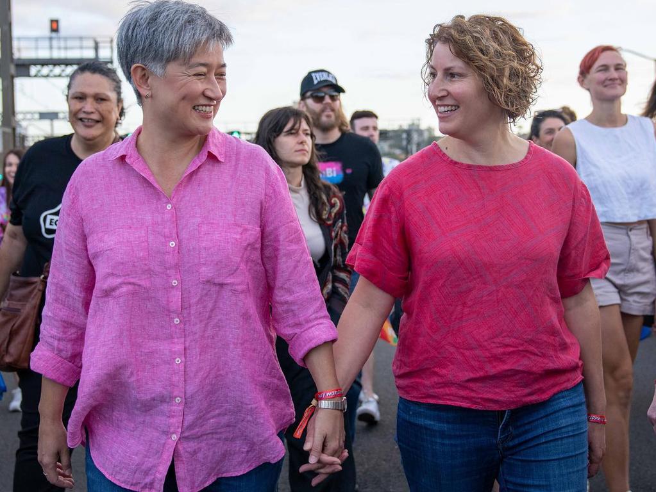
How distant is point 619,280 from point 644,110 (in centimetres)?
135

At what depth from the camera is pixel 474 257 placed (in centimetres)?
235

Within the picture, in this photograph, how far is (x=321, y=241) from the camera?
4004 millimetres

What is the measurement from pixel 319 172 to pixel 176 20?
2255 millimetres

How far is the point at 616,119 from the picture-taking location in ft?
14.5

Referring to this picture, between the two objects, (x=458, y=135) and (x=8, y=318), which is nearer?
(x=458, y=135)

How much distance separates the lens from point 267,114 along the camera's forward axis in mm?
4301

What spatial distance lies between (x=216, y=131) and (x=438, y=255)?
0.76m

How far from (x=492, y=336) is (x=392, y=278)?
1.18 ft

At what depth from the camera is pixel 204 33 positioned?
86.7 inches

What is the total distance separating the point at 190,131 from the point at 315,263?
183cm

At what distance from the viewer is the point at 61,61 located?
42.1 meters

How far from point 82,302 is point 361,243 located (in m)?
0.87

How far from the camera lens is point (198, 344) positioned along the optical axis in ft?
7.12

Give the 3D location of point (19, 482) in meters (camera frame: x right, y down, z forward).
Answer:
(-1.27, 0.97, 3.28)

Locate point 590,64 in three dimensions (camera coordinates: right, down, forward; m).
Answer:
(1.49, -1.03, 4.51)

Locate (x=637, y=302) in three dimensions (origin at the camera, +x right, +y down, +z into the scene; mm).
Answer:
(1622, 294, 4176)

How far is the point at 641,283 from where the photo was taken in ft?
13.7

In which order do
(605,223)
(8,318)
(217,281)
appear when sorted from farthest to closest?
(605,223), (8,318), (217,281)

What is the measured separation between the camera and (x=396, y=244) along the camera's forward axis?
2.48m

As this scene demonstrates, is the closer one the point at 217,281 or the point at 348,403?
the point at 217,281

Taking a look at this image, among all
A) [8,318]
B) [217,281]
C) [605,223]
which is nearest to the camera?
[217,281]
